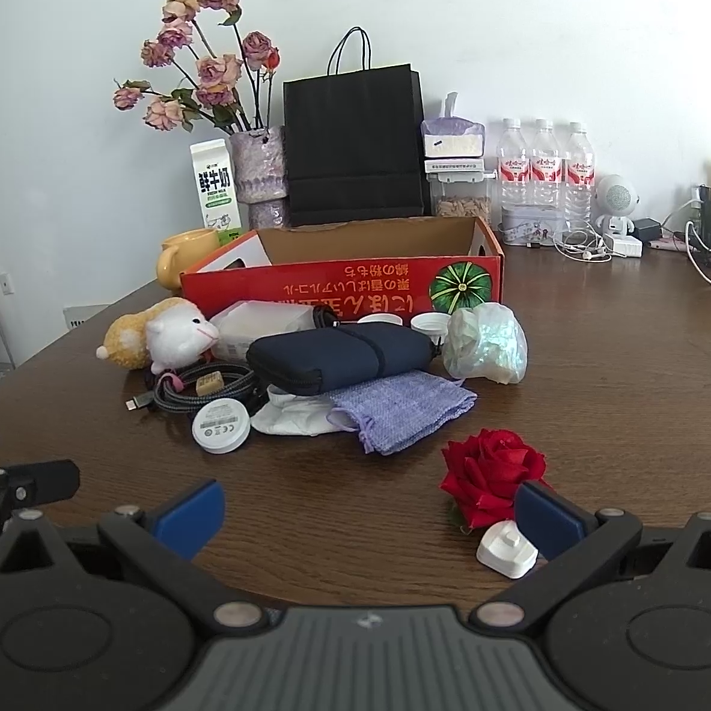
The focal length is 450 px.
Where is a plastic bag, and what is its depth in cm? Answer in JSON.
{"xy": [485, 344], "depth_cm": 30.0}
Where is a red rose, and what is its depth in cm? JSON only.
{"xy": [488, 466], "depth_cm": 20.8}
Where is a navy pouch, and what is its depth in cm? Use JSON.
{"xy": [308, 363], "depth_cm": 27.0}
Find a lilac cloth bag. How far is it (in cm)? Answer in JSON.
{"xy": [395, 411], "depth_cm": 27.9}
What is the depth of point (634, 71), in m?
0.585
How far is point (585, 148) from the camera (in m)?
0.669
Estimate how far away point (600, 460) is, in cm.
24.3
